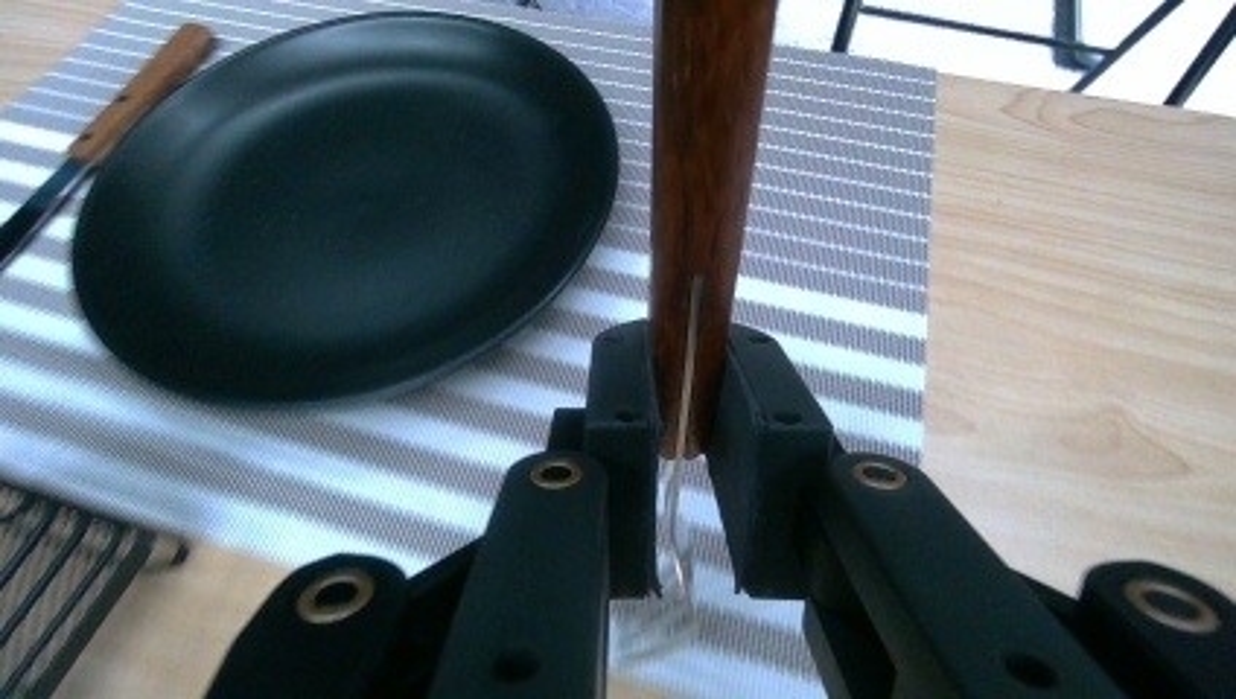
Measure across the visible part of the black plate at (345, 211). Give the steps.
Physical size ≈ 20.9 cm
Opposite edges: (73, 250), (617, 165)
Apparent size = √((617 − 73)² + (250 − 165)²) = 551 px
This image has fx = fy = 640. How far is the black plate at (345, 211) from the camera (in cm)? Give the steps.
Depth = focal length × physical size ÷ apparent size = 640 × 20.9 ÷ 551 = 24.3 cm
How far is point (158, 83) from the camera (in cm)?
31.4
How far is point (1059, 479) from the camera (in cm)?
20.6
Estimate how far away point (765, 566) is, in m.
0.082
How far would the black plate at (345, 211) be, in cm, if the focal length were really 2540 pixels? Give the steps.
Depth = focal length × physical size ÷ apparent size = 2540 × 20.9 ÷ 551 = 96.3 cm
